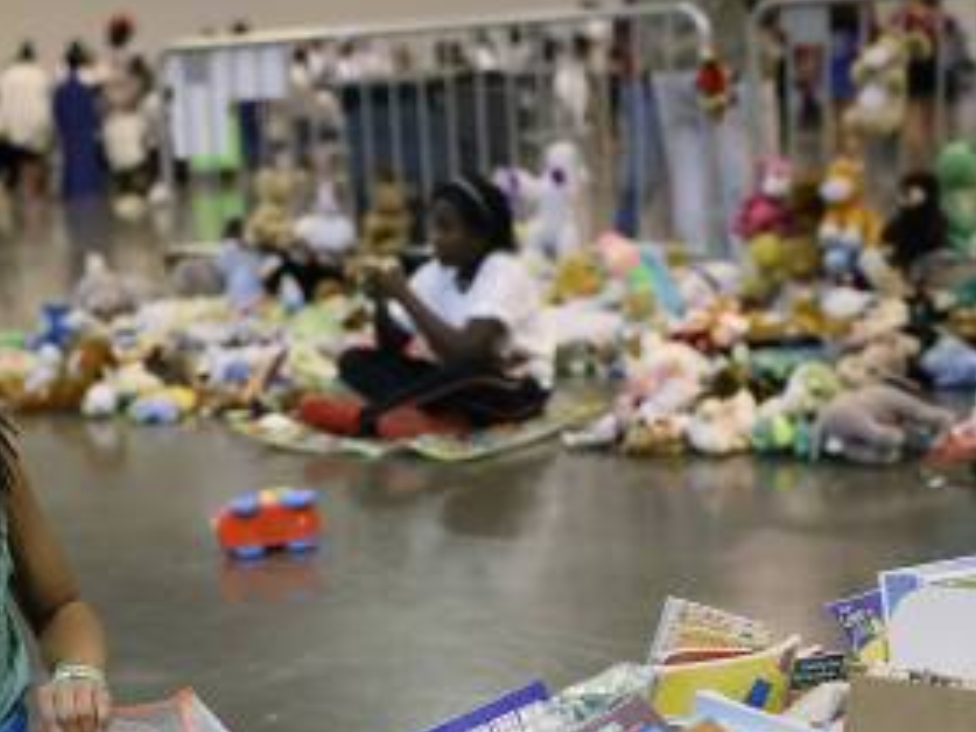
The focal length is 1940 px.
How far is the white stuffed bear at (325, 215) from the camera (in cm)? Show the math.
Edge pixels: (326, 179), (326, 259)
True span ≈ 37.9 cm
Span in the image = 259 − 179 = 80 px
Depth = focal length × true span / span in the image = 1940 × 37.9 / 80 = 919.1 cm
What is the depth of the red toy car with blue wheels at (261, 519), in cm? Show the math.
Edge pixels: (214, 530), (320, 516)
True span ≈ 26.7 cm
Span in the image = √((320 − 214)² + (530 − 516)²) = 107 px
Depth = focal length × true span / span in the image = 1940 × 26.7 / 107 = 484.1 cm
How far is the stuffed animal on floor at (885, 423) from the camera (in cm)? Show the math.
Edge pixels: (815, 423), (955, 423)
True span ≈ 40.4 cm
Span in the image = 955 − 815 = 140 px
Depth = focal length × true span / span in the image = 1940 × 40.4 / 140 = 559.8 cm
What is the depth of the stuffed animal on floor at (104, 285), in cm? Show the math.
Edge pixels: (81, 266), (144, 296)
True span ≈ 30.7 cm
Span in the image = √((144 − 81)² + (296 − 266)²) = 70 px
Depth = focal length × true span / span in the image = 1940 × 30.7 / 70 = 850.8 cm
